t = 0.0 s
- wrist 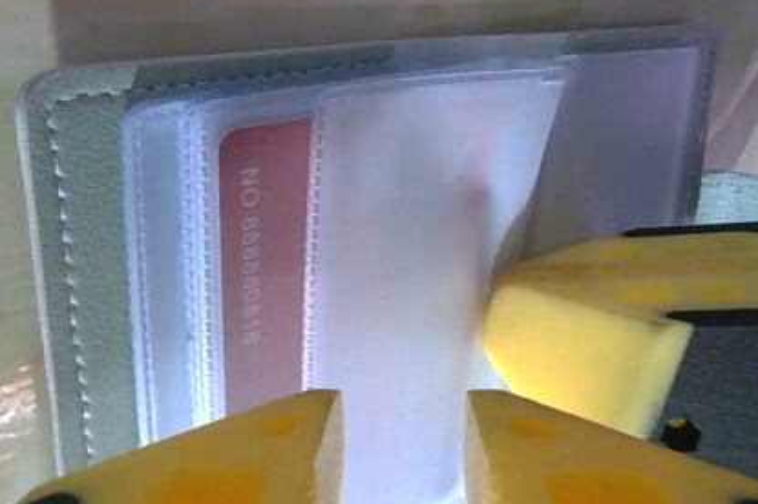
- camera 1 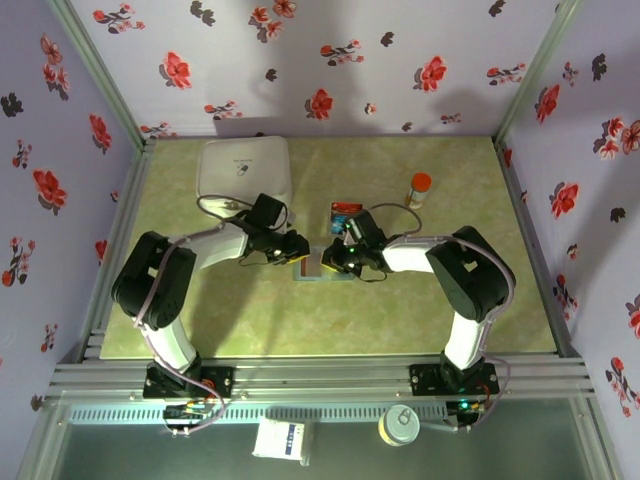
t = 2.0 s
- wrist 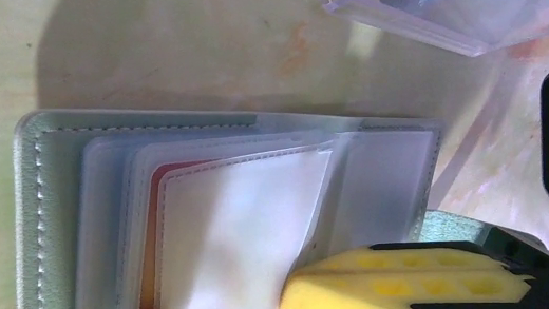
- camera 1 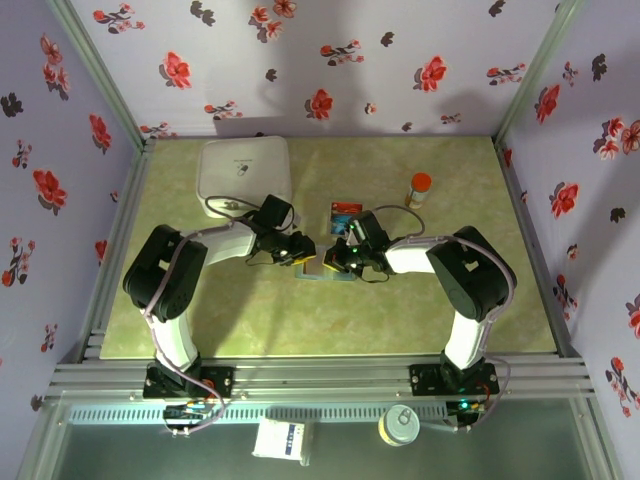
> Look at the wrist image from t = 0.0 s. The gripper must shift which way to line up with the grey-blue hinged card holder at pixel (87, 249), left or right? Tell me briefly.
The answer is left.
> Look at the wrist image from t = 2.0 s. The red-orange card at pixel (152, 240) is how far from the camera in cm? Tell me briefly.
Around 8.6 centimeters.
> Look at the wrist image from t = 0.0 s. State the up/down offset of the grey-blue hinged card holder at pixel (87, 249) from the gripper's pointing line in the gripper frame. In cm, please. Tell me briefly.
Around 1.4 centimeters up, I think.
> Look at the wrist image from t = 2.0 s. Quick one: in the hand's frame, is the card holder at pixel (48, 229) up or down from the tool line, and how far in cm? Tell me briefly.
Offset is 2.5 centimeters up.
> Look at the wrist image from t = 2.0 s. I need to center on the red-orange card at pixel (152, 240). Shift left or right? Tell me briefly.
Easy: left.
